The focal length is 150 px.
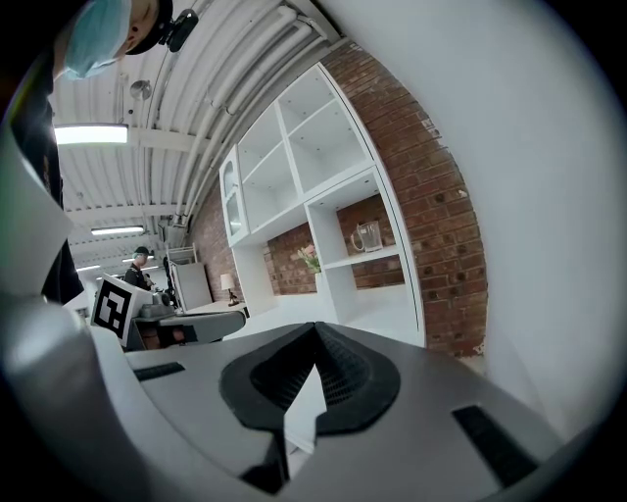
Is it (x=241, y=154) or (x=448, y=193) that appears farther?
(x=241, y=154)

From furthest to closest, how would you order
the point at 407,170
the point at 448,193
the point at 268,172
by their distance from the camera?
the point at 268,172, the point at 407,170, the point at 448,193

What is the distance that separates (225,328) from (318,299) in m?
0.737

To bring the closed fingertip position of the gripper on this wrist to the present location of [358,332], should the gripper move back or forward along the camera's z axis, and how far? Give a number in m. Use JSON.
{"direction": "back", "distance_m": 0.022}

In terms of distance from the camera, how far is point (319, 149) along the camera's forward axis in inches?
27.28

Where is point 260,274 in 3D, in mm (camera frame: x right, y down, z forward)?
(-419, 191, 1090)

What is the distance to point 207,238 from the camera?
92.57 inches

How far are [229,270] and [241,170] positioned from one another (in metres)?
1.443

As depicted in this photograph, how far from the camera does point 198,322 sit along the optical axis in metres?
0.128

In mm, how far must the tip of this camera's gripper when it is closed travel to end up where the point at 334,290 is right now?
461

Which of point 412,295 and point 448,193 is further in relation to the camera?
point 448,193

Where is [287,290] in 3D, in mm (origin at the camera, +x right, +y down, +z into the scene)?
(-216, 330, 1140)

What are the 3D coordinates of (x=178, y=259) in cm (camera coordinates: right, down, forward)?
(-347.4, 26.1, 300.1)

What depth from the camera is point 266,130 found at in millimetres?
776

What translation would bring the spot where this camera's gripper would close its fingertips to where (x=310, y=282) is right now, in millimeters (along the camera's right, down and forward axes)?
(-25, 177, 887)

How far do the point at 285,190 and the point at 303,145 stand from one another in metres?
0.349

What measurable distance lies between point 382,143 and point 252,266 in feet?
3.711

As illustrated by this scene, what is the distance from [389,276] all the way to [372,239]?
30.0cm

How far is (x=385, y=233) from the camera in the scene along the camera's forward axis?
671mm

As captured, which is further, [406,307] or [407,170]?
[407,170]

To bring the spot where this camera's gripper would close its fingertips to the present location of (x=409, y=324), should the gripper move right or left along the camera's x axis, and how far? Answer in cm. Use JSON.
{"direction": "right", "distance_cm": 30.8}

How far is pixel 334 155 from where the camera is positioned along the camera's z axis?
0.700m

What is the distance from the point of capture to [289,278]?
43.69 inches

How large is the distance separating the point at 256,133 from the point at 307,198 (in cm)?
69.6

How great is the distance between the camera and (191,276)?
229.4 cm

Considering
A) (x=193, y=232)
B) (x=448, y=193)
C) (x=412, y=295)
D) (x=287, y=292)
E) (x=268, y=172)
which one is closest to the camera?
(x=412, y=295)

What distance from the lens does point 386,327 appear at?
0.421m
